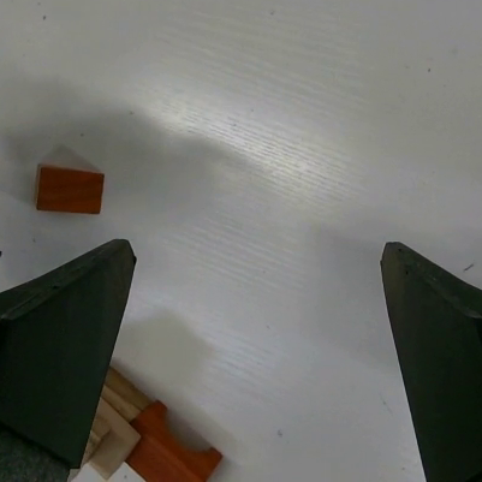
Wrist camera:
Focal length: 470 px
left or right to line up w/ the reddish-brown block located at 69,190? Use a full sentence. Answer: To grasp the reddish-brown block located at 69,190, the jaws have to slide left.
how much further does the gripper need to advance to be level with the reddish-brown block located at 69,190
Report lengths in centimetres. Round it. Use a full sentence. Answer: The reddish-brown block located at 69,190 lies ahead of the gripper tips, along the gripper axis, by 13 cm.
